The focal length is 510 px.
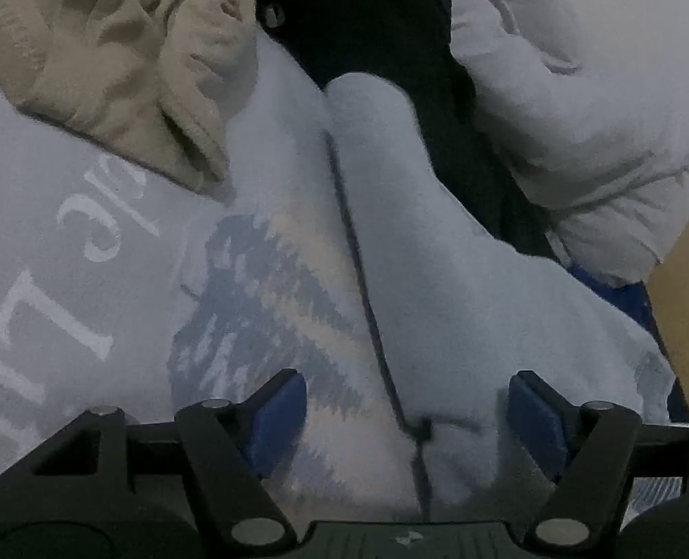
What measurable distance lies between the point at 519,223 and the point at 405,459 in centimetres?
54.8

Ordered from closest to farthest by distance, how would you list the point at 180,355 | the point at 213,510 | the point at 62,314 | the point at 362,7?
the point at 213,510 < the point at 62,314 < the point at 180,355 < the point at 362,7

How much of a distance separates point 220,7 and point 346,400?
17.2 cm

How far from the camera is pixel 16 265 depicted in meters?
0.102

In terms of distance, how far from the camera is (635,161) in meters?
0.819

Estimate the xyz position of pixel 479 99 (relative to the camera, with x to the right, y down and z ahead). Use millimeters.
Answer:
(169, -232, 610)

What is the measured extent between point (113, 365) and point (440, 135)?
0.359 m

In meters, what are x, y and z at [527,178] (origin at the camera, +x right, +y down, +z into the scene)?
(0.301, -0.168, 0.797)

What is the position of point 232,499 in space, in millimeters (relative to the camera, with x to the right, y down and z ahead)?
(-18, 34, 72)

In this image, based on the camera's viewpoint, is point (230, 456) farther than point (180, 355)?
No

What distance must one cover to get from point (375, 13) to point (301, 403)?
302 mm

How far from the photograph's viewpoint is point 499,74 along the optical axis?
1.937ft

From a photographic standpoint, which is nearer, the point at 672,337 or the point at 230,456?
the point at 230,456

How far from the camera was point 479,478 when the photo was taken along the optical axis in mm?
155

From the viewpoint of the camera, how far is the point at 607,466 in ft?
0.244

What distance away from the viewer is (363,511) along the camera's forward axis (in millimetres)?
162

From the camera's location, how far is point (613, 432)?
0.283 feet

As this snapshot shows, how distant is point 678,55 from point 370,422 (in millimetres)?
1483

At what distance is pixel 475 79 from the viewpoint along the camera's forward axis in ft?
1.920

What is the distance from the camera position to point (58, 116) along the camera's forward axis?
0.125 meters

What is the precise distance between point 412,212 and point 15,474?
17.4cm

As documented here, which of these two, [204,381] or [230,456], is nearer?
[230,456]

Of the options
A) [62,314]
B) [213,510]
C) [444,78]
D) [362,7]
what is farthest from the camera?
[444,78]
